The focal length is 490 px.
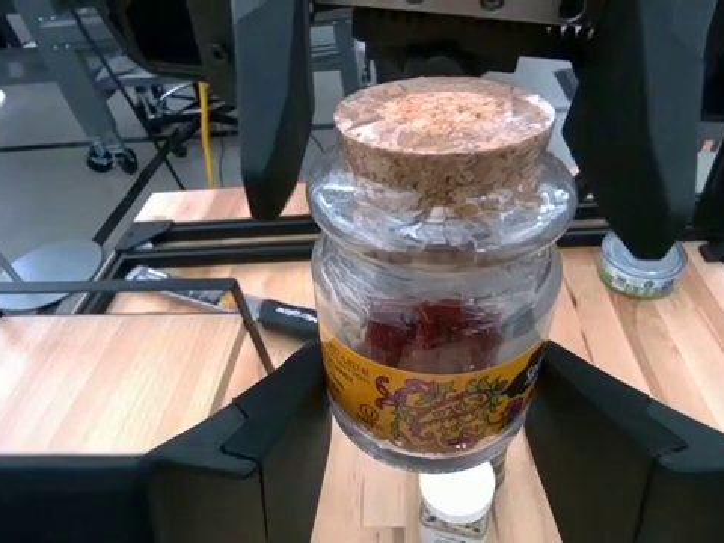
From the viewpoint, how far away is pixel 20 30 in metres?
3.052

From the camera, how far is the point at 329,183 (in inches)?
2.68

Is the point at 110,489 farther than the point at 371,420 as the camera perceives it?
No

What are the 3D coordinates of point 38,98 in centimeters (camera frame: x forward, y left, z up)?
(336.1, 216.2, 115.7)

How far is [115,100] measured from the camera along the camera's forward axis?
108.20 inches

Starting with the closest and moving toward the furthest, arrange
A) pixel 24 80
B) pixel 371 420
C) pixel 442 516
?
pixel 371 420
pixel 442 516
pixel 24 80

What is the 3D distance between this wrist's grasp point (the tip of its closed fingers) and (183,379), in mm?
256

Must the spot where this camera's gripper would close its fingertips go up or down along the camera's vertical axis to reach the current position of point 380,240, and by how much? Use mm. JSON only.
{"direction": "up", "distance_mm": 24}

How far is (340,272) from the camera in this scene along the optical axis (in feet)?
0.244

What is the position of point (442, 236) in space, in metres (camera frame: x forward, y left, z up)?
(0.061, -0.010, 0.004)

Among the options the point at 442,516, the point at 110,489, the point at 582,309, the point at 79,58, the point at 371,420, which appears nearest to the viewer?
the point at 110,489

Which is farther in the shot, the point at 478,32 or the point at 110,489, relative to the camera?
the point at 478,32

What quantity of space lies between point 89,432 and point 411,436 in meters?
0.285

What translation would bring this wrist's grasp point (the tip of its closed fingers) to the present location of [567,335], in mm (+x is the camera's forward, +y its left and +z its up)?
(384, -198, -46)

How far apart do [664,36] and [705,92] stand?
0.082m

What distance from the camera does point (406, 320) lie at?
0.226ft

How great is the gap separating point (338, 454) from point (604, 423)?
0.390 meters

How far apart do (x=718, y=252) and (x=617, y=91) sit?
58.8cm

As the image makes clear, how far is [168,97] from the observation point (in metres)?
2.641

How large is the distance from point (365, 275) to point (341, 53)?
2.155m

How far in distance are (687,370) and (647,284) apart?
101 millimetres

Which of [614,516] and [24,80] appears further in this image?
[24,80]

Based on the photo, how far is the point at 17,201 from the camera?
2408mm

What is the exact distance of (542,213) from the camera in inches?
2.48

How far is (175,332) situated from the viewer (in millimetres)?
356

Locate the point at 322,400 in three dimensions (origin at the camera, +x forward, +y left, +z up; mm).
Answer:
(86, 7, -23)

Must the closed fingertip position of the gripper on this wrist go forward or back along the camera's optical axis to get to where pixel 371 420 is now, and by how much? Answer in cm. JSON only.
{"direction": "back", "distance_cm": 2.3}
